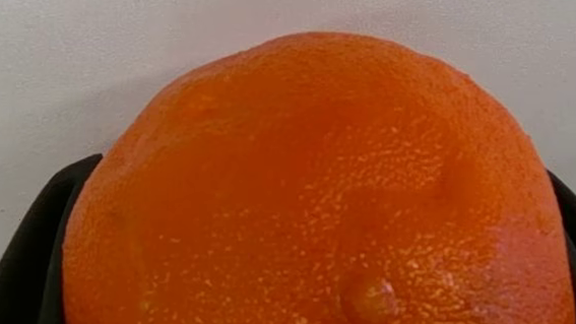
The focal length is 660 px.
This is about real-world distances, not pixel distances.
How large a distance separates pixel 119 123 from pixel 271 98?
0.07m

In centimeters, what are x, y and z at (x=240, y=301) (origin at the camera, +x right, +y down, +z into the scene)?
(-0.5, 1.5, 6.9)

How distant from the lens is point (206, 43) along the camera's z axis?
138 millimetres

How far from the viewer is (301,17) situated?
0.451ft

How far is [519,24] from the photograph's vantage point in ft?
0.46

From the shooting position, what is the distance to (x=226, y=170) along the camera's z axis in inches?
2.96

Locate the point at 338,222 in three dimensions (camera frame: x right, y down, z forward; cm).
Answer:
(0.5, 0.7, 7.1)

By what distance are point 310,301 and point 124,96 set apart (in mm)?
86

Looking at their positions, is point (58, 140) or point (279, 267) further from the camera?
point (58, 140)

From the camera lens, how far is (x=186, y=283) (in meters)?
0.07

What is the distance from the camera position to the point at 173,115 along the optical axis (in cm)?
8.5

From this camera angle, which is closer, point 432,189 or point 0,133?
point 432,189

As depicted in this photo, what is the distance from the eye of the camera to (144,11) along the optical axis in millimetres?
136

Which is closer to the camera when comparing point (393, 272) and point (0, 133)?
point (393, 272)

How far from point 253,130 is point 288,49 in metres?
0.02

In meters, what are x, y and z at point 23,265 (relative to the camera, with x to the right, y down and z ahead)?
(-0.038, 0.015, 0.092)

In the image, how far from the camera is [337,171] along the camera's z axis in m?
0.07

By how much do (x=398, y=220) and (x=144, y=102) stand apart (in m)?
0.08

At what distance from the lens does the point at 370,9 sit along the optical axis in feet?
0.45

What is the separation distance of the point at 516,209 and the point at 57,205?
70 mm
